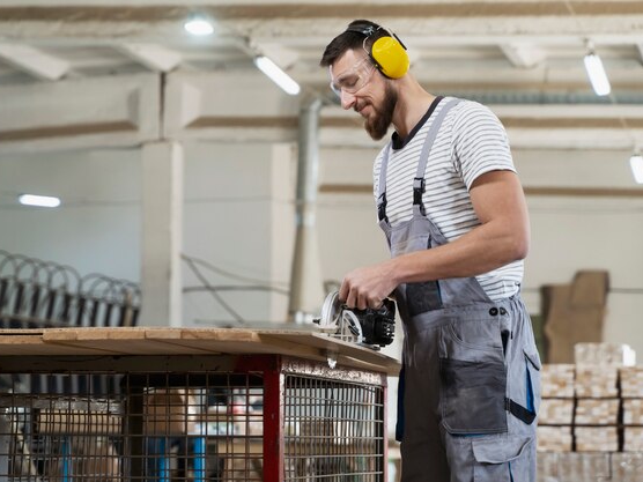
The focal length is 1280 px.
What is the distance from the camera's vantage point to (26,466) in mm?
2999

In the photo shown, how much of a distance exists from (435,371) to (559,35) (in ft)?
27.4

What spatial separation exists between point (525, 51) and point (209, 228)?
4918mm

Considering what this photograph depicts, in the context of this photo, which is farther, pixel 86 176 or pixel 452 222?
pixel 86 176

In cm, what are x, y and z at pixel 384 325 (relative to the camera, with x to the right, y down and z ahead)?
(13, 18, 273)

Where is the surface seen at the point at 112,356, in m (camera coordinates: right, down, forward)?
(-0.45, 0.25, 2.74)

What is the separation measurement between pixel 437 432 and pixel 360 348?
0.24 metres

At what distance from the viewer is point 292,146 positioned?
1618 centimetres

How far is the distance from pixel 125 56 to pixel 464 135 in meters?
12.5

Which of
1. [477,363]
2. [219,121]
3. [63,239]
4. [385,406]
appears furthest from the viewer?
[63,239]

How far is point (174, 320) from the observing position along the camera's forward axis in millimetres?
14156

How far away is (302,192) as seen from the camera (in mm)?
14030

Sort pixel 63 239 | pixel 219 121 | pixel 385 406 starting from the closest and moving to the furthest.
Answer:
pixel 385 406 < pixel 219 121 < pixel 63 239

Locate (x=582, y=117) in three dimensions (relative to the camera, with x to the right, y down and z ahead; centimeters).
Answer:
(285, -135, 1398)

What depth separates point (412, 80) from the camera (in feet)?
9.28

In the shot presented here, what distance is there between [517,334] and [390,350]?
8.82 metres

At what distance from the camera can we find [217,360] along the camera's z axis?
106 inches

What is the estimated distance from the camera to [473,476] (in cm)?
250

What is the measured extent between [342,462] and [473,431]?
0.61 meters

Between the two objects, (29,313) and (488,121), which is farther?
(29,313)

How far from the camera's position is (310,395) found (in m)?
2.87

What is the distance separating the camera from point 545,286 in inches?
672
